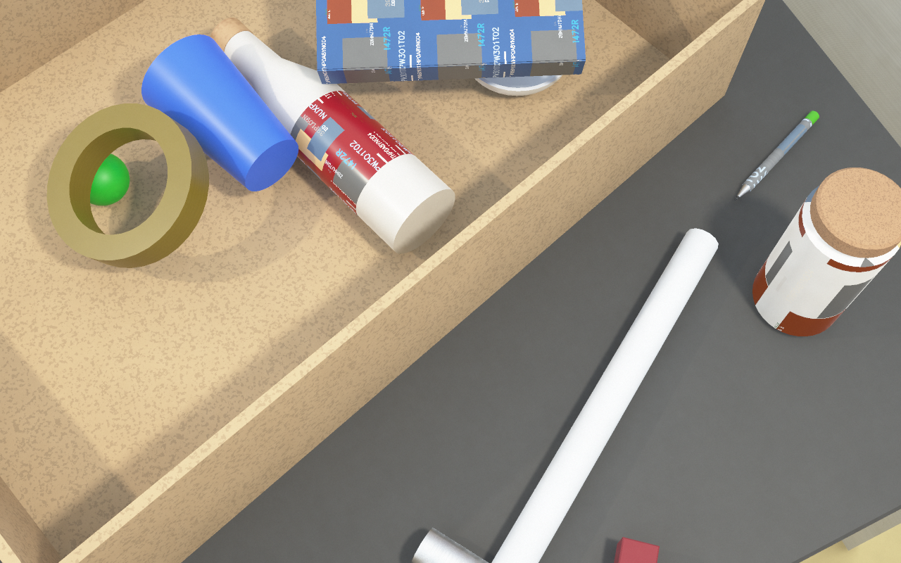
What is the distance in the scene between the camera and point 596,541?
0.646 metres

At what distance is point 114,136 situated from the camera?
697 mm

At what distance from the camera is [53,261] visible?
726 mm

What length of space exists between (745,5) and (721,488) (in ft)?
1.082

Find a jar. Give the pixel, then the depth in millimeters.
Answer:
(830, 251), 608 millimeters

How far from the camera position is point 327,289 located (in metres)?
0.719

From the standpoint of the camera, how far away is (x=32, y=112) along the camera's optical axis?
0.783 meters

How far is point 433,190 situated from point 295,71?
14.5 centimetres

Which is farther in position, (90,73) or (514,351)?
(90,73)

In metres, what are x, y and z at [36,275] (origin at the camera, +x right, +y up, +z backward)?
(-0.300, 0.004, -0.721)

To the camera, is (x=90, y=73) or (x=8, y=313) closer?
(x=8, y=313)

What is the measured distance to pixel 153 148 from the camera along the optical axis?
2.527 feet

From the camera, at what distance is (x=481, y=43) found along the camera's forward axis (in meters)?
0.705

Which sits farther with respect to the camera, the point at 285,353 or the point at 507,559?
the point at 285,353

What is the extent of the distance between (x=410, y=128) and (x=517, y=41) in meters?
0.120

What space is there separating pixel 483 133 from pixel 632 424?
0.256 m

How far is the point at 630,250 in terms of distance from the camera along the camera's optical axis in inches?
29.11

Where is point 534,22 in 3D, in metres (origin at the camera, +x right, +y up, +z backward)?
(0.060, 0.184, -0.708)
